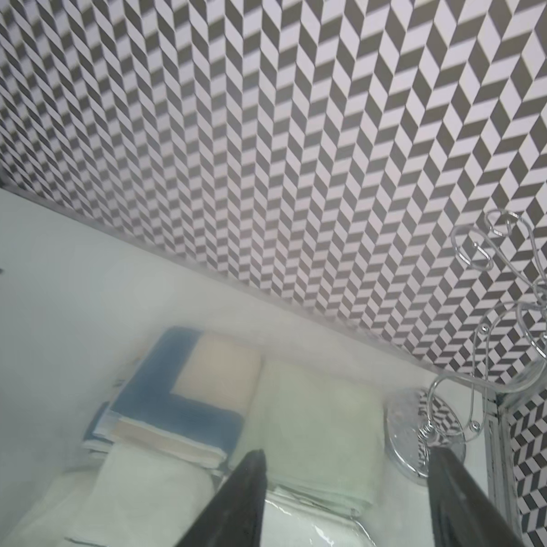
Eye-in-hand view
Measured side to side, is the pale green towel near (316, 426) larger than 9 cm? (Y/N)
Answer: Y
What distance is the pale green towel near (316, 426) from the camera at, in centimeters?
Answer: 47.6 cm
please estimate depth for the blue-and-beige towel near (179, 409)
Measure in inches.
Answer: 17.0 in
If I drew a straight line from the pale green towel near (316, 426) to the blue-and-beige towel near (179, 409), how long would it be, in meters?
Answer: 0.202 m
